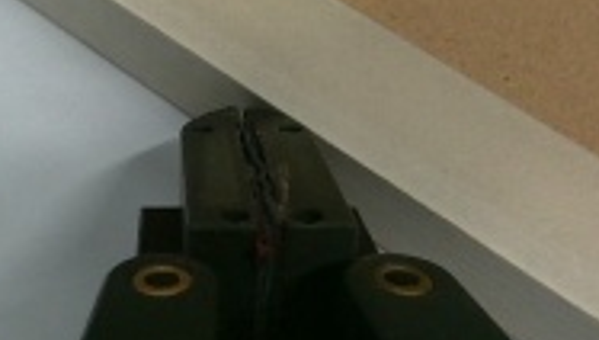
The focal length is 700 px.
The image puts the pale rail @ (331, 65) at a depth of 13cm.
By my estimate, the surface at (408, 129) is 12cm from the camera.
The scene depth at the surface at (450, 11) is 18cm.
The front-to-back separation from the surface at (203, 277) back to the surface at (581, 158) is 7cm.
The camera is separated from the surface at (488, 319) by 7cm.
